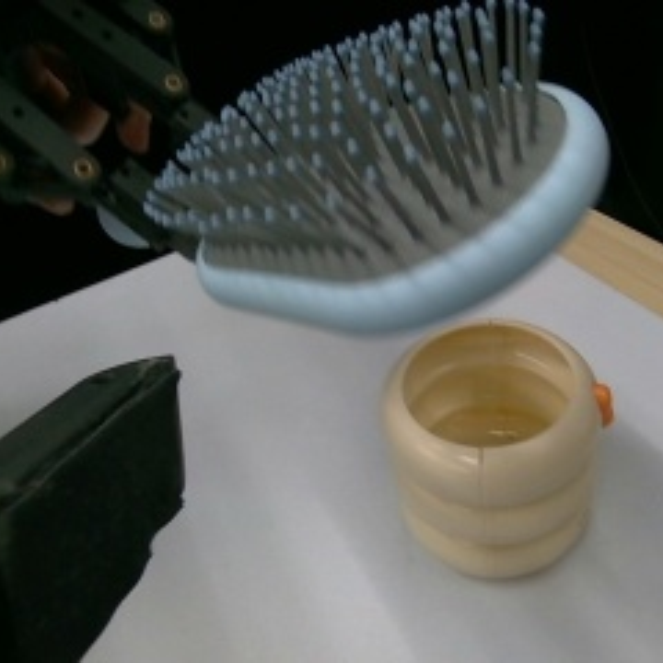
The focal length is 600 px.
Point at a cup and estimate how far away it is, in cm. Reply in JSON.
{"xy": [495, 415], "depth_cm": 32.3}
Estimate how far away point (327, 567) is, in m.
0.323
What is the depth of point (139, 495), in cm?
7.6
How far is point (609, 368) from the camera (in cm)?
40.1
